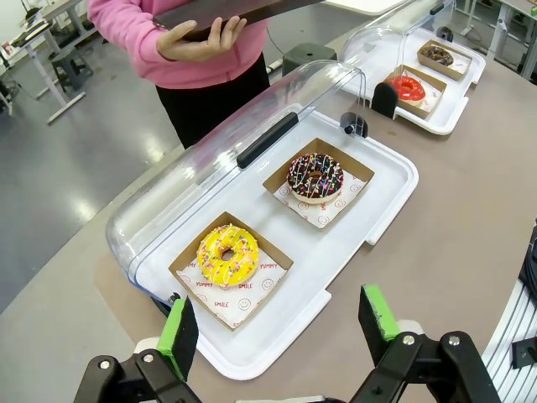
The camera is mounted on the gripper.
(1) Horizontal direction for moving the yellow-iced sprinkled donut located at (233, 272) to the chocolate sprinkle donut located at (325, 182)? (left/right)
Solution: right
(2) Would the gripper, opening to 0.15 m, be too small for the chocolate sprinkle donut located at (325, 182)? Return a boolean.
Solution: false
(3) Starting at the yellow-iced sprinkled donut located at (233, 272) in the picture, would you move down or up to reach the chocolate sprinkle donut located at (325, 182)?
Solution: up
